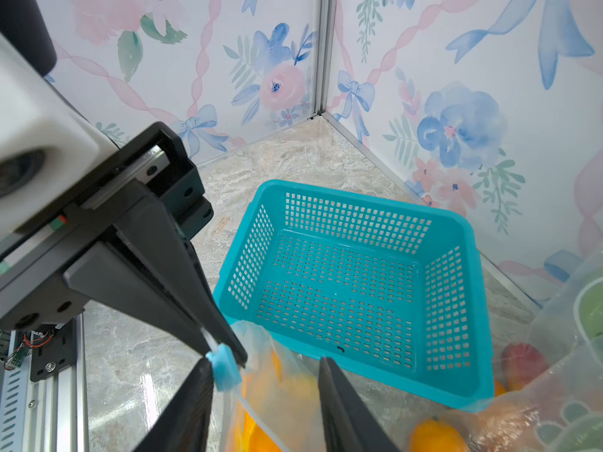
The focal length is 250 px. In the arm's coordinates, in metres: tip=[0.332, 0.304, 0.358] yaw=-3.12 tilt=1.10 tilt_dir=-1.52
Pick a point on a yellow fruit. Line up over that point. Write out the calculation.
Yellow fruit: at (435, 437)
Going straight down, the gripper lands at: (284, 413)
Error right in the picture: about 0.175 m
Error up in the picture: about -0.023 m
Picture right, in the arm's axes = (cos(yaw), sin(yaw)) = (cos(-3.12), sin(-3.12)) = (-1.000, -0.022)
Picture up, in the arm's axes = (-sin(yaw), cos(yaw)) = (0.022, -1.000)
Move = error right * picture right + error up * picture up = 0.175 * (-1.000, -0.022) + (-0.023) * (0.022, -1.000) = (-0.176, 0.019) m
New position = tip + move = (0.332, 0.304) + (-0.176, 0.019) = (0.156, 0.323) m
Distance to move = sqrt((-0.176)^2 + 0.019^2) = 0.177 m
Lined up before the move (within 0.02 m)? 0.177 >= 0.02, so no
